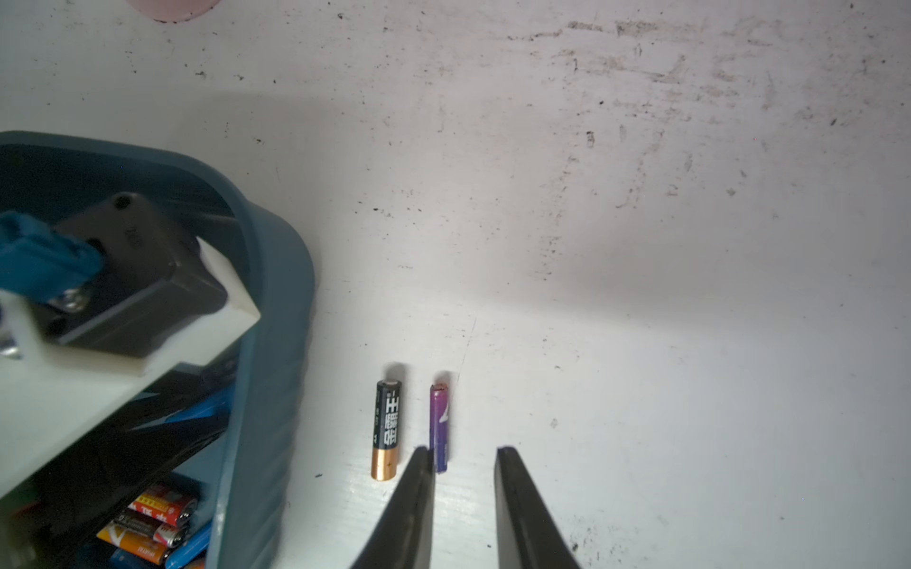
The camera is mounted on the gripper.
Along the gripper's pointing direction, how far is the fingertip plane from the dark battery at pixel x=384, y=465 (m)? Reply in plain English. The forward offset of the dark battery at pixel x=384, y=465 from the gripper's fingertips along the gripper's axis is 0.050 meters.
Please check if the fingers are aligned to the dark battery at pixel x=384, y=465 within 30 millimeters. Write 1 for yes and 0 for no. 0
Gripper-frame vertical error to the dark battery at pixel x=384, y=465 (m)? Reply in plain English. The up/down move of the end effector in its own frame that lines it up with the dark battery at pixel x=384, y=465 is 0.071 meters down.
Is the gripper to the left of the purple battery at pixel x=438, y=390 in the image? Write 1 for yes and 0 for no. 0
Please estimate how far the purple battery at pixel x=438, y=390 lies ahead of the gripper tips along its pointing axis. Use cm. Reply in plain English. The approach-axis offset between the TCP and the purple battery at pixel x=438, y=390 is 7.0 centimeters.
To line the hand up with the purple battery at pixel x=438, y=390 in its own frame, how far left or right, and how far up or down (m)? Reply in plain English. In the gripper's own frame, pointing the fingers straight at the purple battery at pixel x=438, y=390 calls for a shift of 0.011 meters to the left and 0.039 meters down.
